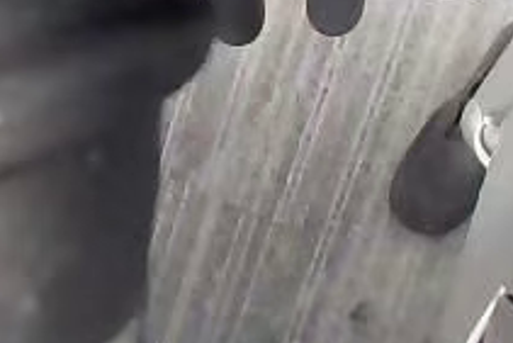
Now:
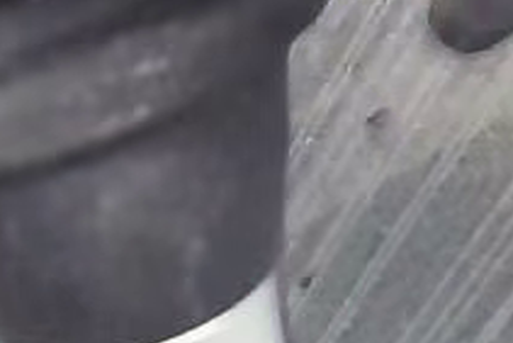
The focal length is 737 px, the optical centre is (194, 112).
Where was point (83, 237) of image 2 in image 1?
moved
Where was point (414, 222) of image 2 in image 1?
out of view
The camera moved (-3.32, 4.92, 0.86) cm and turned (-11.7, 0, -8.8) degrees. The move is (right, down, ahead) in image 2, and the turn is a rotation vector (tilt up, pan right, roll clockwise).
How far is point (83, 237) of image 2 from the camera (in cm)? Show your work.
Same point in image 1: it moved, so can't triangulate
Estimated depth ≈ 5.5 cm
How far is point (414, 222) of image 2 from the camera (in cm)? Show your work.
Same point in image 1: out of view, so can't triangulate
Estimated depth ≈ 59.6 cm
